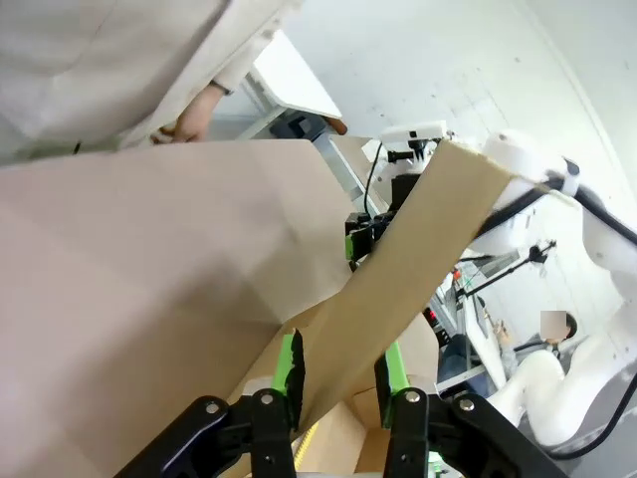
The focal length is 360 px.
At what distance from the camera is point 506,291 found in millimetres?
3025

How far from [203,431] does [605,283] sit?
3.858 meters

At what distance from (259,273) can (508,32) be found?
314.4 centimetres

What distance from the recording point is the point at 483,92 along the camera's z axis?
2596mm

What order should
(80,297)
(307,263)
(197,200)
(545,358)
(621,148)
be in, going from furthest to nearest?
1. (621,148)
2. (545,358)
3. (307,263)
4. (197,200)
5. (80,297)

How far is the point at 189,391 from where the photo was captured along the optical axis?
10.19 inches

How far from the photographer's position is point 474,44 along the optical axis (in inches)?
97.83

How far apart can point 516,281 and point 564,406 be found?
2762mm

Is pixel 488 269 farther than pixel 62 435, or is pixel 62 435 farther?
pixel 488 269

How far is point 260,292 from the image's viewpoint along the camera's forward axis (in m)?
0.401

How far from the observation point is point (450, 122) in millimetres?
2752

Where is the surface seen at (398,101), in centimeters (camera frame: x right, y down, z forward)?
(66.9, -120.5, 281.6)

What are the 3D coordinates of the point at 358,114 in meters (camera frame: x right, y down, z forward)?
(0.342, -1.117, 2.937)

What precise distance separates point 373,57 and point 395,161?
2763 mm

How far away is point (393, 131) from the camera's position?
1.333 feet

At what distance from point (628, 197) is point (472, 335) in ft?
7.728

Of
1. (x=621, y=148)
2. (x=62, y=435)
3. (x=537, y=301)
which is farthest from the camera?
(x=537, y=301)

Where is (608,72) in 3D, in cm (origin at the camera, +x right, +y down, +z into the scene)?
(204.3, -121.6, 172.0)

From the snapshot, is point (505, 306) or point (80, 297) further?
point (505, 306)

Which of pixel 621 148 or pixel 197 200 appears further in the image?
pixel 621 148

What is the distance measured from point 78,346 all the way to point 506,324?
3.603 m

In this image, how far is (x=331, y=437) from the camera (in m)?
0.362

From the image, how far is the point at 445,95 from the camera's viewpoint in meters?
2.693
